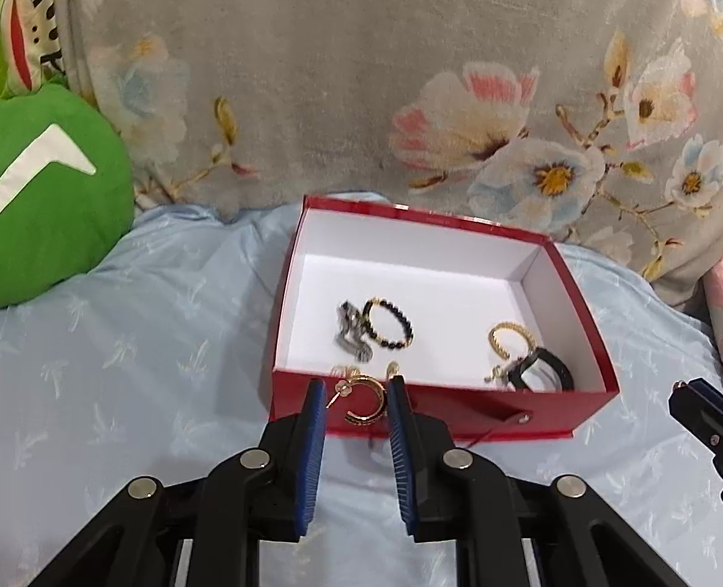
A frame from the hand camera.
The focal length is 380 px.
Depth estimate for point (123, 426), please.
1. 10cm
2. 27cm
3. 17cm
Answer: 2
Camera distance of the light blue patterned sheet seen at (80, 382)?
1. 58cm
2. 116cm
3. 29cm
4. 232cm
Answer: 3
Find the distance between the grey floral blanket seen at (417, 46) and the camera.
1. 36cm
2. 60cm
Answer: 1
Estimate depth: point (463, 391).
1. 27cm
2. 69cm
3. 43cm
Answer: 1
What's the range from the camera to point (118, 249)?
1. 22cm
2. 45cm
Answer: 2
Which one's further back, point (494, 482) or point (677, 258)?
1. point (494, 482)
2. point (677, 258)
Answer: 2
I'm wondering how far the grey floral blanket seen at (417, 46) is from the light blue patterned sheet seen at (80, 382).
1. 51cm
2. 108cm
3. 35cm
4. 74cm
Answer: 1
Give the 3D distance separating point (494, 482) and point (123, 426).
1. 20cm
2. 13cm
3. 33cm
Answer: 3
